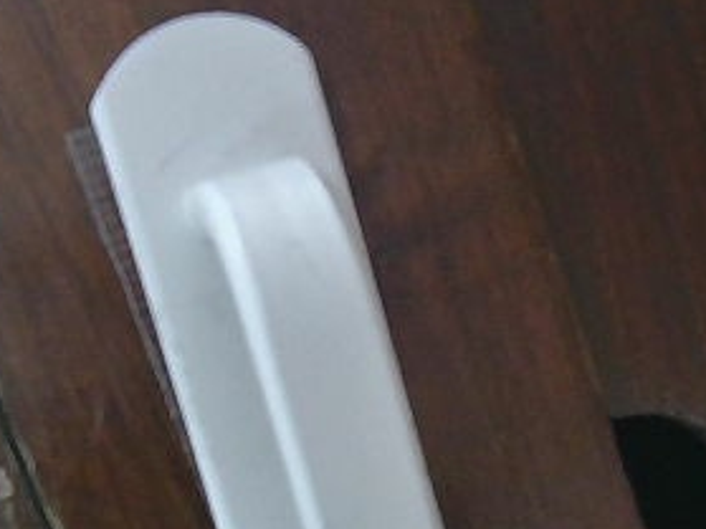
What's the z-distance of the point at (x=335, y=261) from the camera?
(A) 9 in
(B) 3 in
(C) 5 in
-> C
please estimate depth for the point at (x=590, y=370)
(A) 14 in
(B) 3 in
(C) 7 in
-> C
Taking depth into account, what's the distance between the point at (x=79, y=398) and the point at (x=461, y=396)?
(A) 2 in
(B) 1 in
-> A
How far back from the lens is the point at (x=337, y=125)?
(A) 2 in
(B) 11 in
(C) 6 in
(D) 4 in
-> C
Measure how far the point at (x=590, y=370) and the point at (x=431, y=44) are from each other. Roughly is fine.
-> 2 in
Depth estimate for the point at (x=461, y=396), please.
(A) 15 in
(B) 6 in
(C) 4 in
(D) 10 in
-> B
